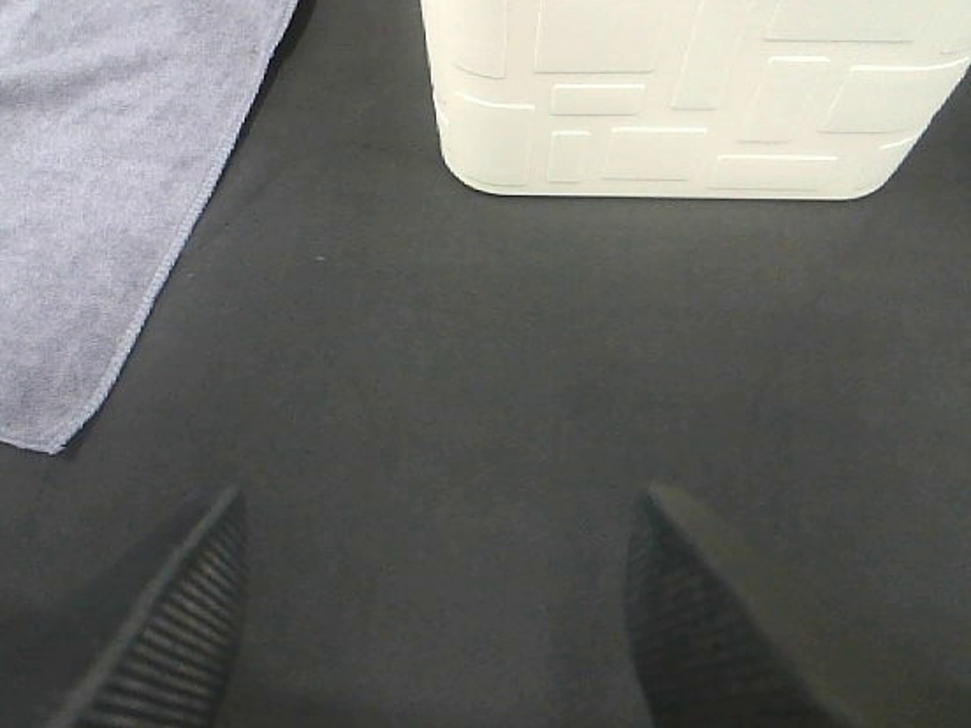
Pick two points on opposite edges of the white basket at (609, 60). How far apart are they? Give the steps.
Real size ≈ 21.4 cm
Edges: (431, 63), (970, 63)
Size in pixels = 970 − 431 = 539 px
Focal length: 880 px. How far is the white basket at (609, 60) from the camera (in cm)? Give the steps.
Depth = focal length × real size ÷ size in pixels = 880 × 21.4 ÷ 539 = 34.9 cm
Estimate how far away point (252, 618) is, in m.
0.326
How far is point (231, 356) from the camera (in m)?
0.389
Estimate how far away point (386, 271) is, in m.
0.414
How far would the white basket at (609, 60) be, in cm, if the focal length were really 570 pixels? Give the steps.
Depth = focal length × real size ÷ size in pixels = 570 × 21.4 ÷ 539 = 22.6 cm
